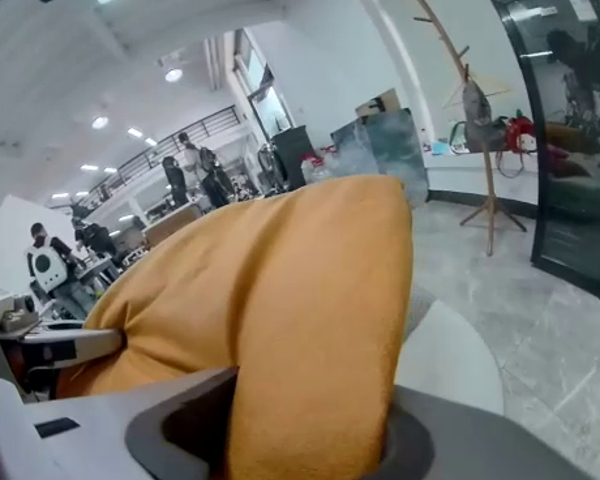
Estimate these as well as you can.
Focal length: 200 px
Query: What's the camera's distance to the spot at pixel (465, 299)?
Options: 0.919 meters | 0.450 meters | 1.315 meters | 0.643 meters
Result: 0.643 meters
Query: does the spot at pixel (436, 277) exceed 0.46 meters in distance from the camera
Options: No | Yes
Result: Yes
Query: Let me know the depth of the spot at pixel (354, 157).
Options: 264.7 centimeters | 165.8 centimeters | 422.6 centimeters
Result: 165.8 centimeters
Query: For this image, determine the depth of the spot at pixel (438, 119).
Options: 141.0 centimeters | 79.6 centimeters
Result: 141.0 centimeters
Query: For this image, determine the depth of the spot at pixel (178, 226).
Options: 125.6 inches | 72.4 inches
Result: 72.4 inches
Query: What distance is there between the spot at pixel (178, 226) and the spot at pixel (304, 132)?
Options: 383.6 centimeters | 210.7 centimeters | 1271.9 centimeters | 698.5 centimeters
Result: 210.7 centimeters
